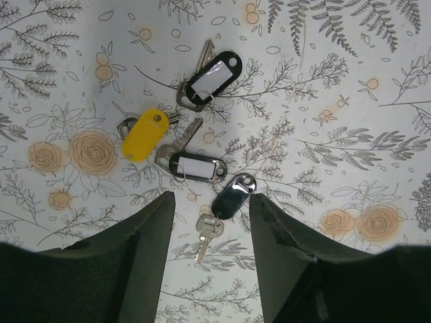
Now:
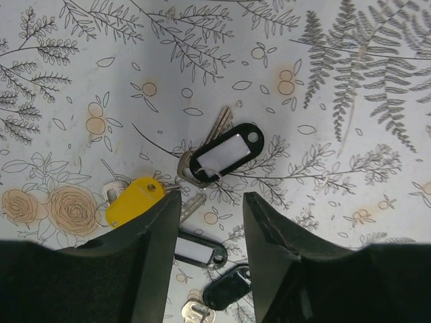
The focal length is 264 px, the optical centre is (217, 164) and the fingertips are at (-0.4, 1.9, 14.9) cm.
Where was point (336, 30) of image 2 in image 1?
out of view
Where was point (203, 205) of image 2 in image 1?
[201, 127]
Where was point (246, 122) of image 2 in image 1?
[225, 50]
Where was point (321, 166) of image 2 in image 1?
[289, 78]
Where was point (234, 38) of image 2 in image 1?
out of view
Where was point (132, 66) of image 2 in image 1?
[128, 16]
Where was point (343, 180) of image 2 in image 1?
[307, 88]
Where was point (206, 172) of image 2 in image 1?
[200, 96]
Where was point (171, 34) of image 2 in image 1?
out of view
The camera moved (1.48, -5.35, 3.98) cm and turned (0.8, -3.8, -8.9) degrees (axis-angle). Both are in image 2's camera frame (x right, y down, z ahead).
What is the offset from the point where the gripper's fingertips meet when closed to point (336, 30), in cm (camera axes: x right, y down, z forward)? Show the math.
In image 1: out of view, so can't triangulate
Estimated depth ~ 13.5 cm
Right of the camera ~ 6.2 cm
Down from the camera ~ -7.0 cm
Offset = (right, down, depth) - fingertips = (6.2, -7.0, 13.5) - (-0.4, 1.9, 14.9) = (6.6, -8.9, -1.4) cm
Would the fingertips close on that exact spot? no
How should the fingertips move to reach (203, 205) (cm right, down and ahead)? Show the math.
In image 1: (201, 127)
Lens distortion: small
Without the rotation = (201, 127) rotated by (-0.8, 3.8, 8.9) degrees = (224, 130)
Disparity in y = 130 - 205 = -75 px
Pixels from centre = 130 - 164 = -34 px
Depth = (focal length * move down - pixels from centre * move ahead) / disparity = (264 * (-5.35) - (-34) * 3.98) / (-75) = (-1412.4 - (-135.32)) / (-75) = -1277.08 / (-75) = 17.0 cm
Right of the camera = (x - centre x) * depth / focal length = (203 - 217) * 17.0 / 264 = -0.9 cm
Down from the camera = (y - centre y) * depth / focal length = (205 - 164) * 17.0 / 264 = 2.6 cm
Offset = (right, down, depth) - fingertips = (-0.9, 2.6, 17.0) - (-0.4, 1.9, 14.9) = (-0.5, 0.7, 2.1) cm
Would the fingertips close on that exact spot? no
